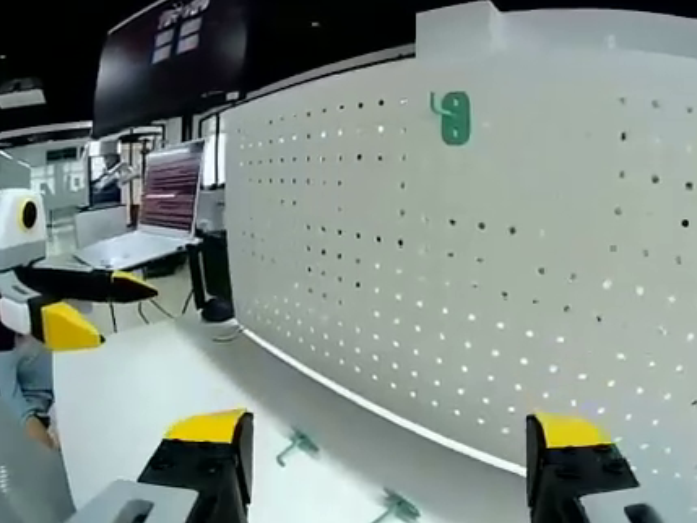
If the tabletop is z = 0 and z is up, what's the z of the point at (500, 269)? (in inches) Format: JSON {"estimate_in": 7.8}
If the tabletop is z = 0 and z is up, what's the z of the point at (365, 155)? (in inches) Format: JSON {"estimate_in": 11.2}
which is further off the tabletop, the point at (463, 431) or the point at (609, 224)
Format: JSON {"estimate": "point at (609, 224)"}
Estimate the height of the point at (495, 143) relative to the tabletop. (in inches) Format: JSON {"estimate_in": 11.6}
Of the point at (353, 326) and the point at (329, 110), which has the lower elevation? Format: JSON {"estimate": "point at (353, 326)"}
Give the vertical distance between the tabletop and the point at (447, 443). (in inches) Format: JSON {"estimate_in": 0.0}
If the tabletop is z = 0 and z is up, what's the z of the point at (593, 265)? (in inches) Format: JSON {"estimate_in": 8.5}
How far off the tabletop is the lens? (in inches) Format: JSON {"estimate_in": 10.6}
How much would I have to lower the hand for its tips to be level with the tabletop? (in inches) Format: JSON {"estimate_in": 7.3}
